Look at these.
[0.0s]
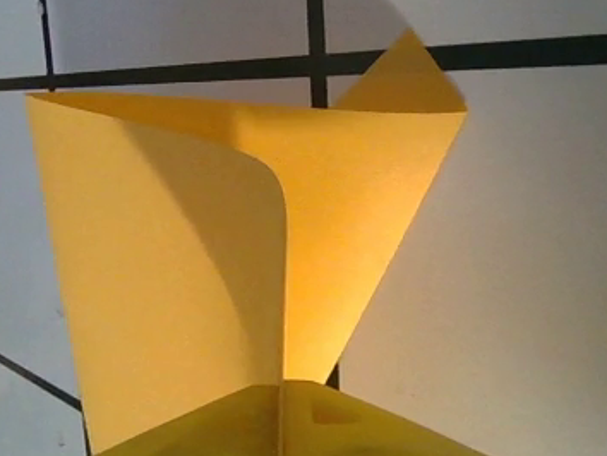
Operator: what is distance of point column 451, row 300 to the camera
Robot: 11.4 cm.
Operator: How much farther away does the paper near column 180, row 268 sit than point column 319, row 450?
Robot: 4.3 cm.
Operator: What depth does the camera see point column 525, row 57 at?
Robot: 9.7 cm.
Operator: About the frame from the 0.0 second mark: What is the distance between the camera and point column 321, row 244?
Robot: 11.4 cm.
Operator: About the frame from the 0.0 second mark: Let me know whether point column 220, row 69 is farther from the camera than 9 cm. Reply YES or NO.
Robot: YES.
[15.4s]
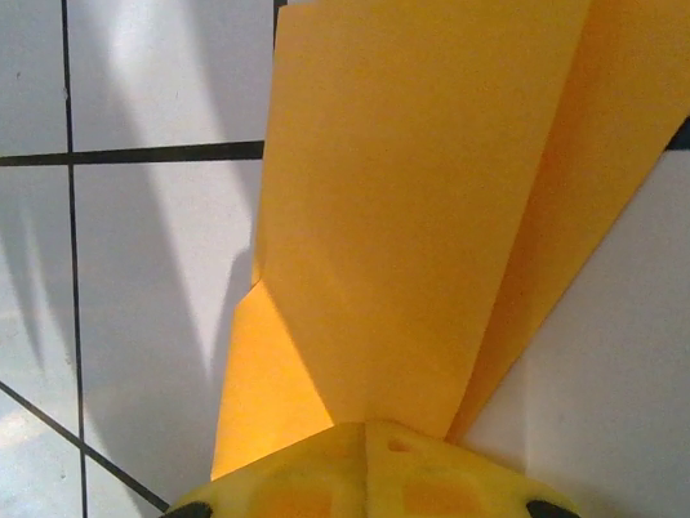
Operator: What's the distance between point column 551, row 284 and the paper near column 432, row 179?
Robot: 2.3 cm.
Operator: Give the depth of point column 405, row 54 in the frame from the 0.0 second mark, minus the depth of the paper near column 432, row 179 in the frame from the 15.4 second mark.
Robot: 3.1 cm.
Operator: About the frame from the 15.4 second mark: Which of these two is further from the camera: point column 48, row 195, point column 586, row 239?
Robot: Point column 48, row 195.
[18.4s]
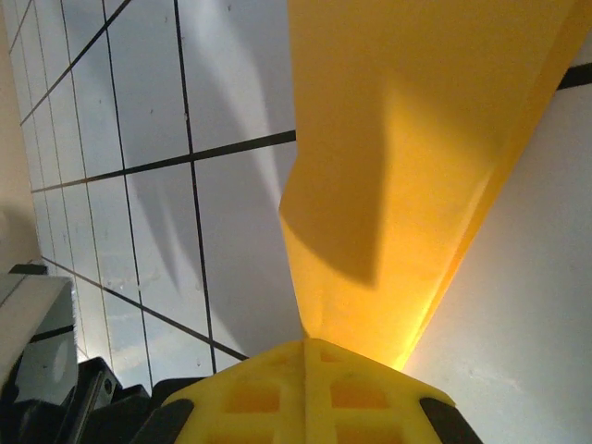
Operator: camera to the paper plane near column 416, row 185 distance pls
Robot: 9.7 cm.
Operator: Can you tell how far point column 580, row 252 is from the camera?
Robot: 7.7 cm.
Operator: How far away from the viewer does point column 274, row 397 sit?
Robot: 6.8 cm.
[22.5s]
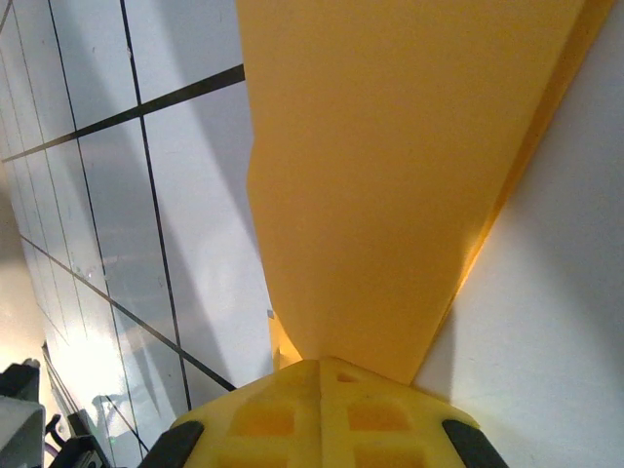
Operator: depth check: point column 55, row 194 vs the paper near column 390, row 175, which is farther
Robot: Point column 55, row 194.
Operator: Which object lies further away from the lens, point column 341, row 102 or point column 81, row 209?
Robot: Point column 81, row 209.
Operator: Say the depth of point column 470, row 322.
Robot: 6.4 cm.
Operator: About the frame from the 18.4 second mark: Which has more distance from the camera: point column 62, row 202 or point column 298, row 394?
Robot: Point column 62, row 202.
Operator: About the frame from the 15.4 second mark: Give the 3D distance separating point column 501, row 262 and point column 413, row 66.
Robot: 3.3 cm.
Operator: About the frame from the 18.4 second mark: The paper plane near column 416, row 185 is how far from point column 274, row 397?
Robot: 6.3 cm.
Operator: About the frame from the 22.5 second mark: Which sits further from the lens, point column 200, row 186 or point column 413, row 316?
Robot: Point column 200, row 186.
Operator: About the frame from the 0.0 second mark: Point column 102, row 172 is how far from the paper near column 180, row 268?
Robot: 2.2 cm.
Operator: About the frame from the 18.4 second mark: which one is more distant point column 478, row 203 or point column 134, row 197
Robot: Point column 134, row 197.
